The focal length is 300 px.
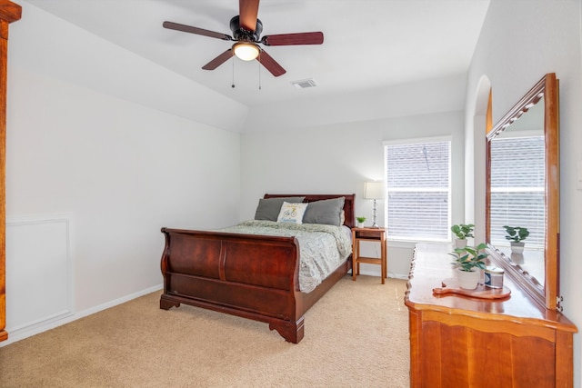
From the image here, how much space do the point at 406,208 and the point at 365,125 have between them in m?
1.37

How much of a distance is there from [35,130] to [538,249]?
3716 millimetres

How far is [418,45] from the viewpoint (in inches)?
112

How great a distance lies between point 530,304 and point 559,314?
13 centimetres

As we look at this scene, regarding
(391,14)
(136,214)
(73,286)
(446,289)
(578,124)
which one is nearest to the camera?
(578,124)

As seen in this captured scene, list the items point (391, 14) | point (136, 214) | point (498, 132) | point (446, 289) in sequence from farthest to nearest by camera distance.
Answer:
point (136, 214)
point (391, 14)
point (498, 132)
point (446, 289)

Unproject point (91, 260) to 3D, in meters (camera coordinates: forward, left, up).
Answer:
(3.08, 2.08, -0.69)

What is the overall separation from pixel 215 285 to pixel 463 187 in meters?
3.34

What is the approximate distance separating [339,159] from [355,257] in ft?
4.99

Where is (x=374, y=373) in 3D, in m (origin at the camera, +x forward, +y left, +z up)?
(2.03, -0.57, -1.24)

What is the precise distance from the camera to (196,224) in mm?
4453

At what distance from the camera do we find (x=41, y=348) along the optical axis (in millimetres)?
2377

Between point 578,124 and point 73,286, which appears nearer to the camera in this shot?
point 578,124

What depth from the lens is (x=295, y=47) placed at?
2.85m

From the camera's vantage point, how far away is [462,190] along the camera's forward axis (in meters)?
3.93

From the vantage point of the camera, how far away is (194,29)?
6.73ft

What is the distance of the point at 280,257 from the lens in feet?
8.40

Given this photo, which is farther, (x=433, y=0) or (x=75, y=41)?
(x=75, y=41)

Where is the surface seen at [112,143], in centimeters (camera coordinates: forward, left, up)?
(329, 199, 57)

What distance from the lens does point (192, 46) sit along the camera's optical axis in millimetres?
2846

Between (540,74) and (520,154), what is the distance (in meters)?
0.43

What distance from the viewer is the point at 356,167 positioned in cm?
451

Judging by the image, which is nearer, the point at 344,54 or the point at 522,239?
the point at 522,239
